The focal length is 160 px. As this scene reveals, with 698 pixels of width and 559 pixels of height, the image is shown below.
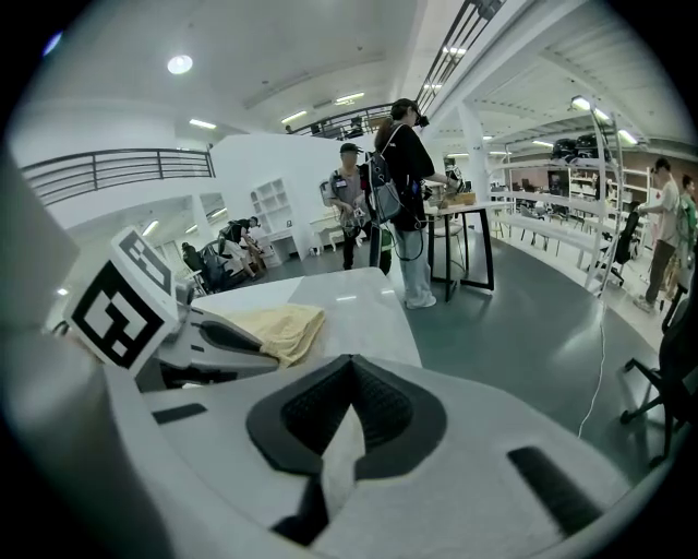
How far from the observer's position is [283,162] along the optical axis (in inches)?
126.83

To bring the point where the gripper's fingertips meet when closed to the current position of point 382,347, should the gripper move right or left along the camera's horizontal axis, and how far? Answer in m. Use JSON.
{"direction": "right", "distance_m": 0.050}

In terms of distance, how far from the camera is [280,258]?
150.78 inches

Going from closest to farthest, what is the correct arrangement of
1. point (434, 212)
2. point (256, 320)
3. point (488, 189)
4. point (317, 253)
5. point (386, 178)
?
point (256, 320) < point (386, 178) < point (434, 212) < point (488, 189) < point (317, 253)

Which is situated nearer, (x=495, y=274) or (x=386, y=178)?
(x=386, y=178)

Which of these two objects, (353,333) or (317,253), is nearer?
(353,333)

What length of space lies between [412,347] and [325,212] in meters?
3.81

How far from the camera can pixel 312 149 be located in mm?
3100

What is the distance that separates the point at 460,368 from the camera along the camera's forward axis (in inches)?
29.82

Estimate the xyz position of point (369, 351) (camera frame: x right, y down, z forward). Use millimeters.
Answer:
(25, 105, 208)

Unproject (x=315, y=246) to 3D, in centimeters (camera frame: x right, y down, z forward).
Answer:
(-83.0, -64.5, 387.7)

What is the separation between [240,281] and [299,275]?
1.51 metres

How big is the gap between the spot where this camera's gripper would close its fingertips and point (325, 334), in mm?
160

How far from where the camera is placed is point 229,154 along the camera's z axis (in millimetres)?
3138

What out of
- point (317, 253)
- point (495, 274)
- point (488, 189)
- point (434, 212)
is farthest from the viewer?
point (317, 253)

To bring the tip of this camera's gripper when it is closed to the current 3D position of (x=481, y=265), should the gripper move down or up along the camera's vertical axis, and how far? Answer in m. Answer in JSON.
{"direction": "up", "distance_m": 0.137}

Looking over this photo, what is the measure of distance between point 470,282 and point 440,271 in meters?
0.39

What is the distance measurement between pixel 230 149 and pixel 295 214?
8.631 feet

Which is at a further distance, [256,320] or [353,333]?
[256,320]

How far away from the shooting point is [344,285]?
39.1cm

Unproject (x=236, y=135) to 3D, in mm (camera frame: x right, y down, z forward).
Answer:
(-2897, -3479, 2940)

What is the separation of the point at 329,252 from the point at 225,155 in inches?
153.09

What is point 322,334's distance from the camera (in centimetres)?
25.7

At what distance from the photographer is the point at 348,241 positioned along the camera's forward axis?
2.12m

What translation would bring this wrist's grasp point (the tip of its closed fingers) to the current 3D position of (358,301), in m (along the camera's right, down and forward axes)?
(0.022, 0.003, 0.212)

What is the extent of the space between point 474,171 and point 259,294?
3.36 metres

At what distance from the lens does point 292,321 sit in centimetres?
26.6
